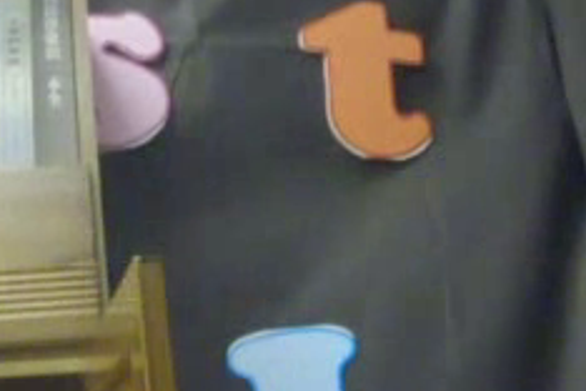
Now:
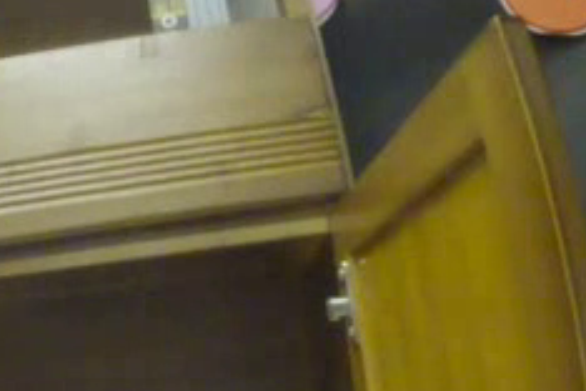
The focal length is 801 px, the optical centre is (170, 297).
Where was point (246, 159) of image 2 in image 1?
[13, 300]
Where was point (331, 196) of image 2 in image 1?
[82, 341]
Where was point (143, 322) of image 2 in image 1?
out of view
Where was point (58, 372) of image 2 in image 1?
out of view
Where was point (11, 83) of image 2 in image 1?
out of view
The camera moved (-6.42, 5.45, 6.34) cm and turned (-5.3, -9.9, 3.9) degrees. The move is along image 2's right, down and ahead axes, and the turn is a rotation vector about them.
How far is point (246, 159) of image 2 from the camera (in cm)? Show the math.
In image 1: (13, 300)
Lens distortion: too large to triangulate
Depth by eye: about 50.4 cm
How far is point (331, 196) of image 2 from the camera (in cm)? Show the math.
In image 1: (82, 341)
Lens distortion: too large to triangulate
Depth by eye: about 50.0 cm
